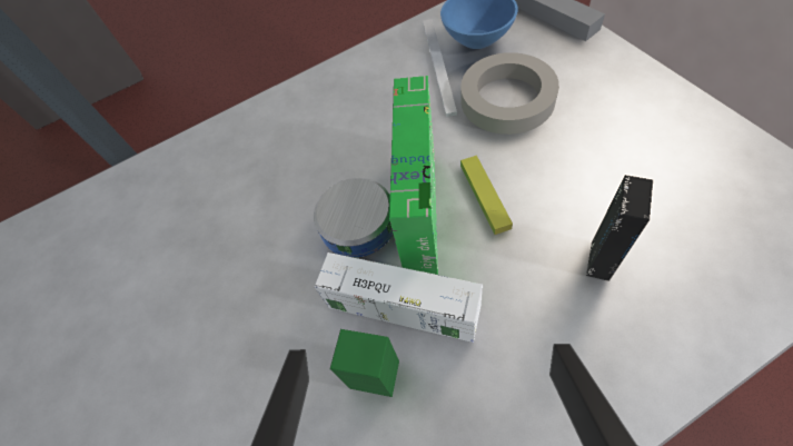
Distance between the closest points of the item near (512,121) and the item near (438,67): 0.8 cm
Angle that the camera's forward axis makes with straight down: 32 degrees
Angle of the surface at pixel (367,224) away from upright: 90 degrees
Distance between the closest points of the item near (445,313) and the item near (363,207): 2.1 cm
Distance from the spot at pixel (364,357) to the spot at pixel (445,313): 7.9 cm
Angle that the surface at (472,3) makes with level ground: 60 degrees
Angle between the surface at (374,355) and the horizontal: 0 degrees
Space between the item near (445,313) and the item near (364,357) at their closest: 3.3 cm
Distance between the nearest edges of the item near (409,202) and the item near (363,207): 1.0 cm
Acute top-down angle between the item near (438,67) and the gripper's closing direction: 84 degrees
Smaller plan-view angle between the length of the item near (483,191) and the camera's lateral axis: 73 degrees
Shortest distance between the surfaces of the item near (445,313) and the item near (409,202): 1.2 cm
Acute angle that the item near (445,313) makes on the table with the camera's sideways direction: 16 degrees
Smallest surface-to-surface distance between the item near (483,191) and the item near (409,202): 3.0 cm
